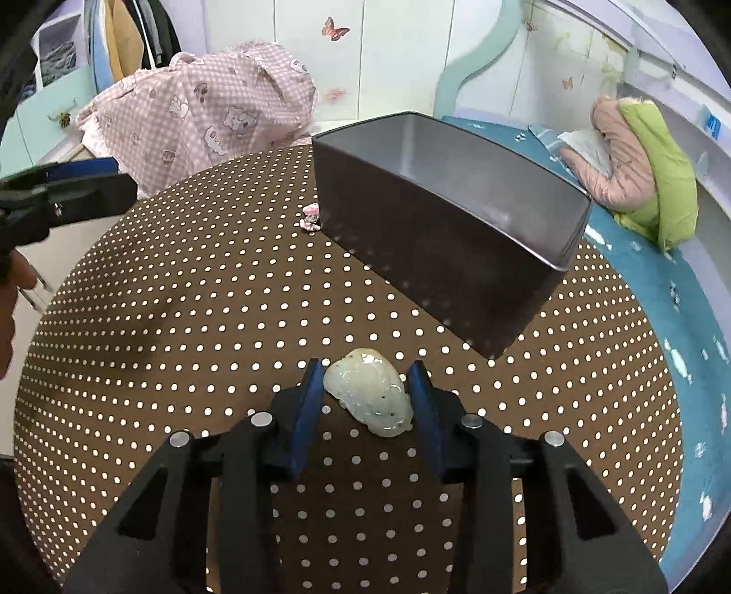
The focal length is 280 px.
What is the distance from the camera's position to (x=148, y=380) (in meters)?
0.118

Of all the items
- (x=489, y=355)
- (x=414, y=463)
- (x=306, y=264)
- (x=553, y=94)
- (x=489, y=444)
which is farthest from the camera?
(x=553, y=94)

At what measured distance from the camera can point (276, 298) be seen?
6.11 inches

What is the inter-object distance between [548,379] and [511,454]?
84mm

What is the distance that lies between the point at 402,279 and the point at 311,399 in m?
0.083

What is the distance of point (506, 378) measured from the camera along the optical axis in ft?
0.418

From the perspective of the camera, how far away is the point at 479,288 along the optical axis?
0.113 m

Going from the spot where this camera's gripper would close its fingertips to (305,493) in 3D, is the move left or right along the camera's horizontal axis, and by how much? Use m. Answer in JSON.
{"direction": "left", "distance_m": 0.026}

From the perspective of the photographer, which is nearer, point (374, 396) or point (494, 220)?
point (374, 396)

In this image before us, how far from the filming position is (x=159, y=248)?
18.2cm

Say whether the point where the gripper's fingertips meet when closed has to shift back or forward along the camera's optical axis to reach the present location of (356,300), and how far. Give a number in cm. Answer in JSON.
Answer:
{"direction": "forward", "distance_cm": 2.6}

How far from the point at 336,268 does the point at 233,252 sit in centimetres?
7.5

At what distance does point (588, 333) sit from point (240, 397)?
208 millimetres

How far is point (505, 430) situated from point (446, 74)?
1.448 metres

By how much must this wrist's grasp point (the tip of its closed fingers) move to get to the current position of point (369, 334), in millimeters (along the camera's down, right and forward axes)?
(-18, 1, 14)

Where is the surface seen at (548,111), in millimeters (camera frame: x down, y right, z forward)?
(-1016, 997, 1043)

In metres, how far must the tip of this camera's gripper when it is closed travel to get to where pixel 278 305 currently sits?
0.063

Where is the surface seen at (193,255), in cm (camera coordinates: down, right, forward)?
(-3.1, -12.6, 17.7)

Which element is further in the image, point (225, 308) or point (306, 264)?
point (306, 264)

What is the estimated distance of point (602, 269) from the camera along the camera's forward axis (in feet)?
0.581

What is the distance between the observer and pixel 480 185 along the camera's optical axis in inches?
6.90

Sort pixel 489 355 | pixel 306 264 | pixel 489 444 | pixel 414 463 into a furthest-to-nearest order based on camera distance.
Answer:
1. pixel 306 264
2. pixel 489 355
3. pixel 414 463
4. pixel 489 444

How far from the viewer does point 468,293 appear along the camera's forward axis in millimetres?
119

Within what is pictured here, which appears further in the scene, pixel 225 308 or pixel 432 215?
pixel 225 308

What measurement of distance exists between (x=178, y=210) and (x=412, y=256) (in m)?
0.222

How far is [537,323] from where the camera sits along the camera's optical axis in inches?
5.78

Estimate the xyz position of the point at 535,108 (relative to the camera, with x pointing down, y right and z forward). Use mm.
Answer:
(-1012, 909, 1051)
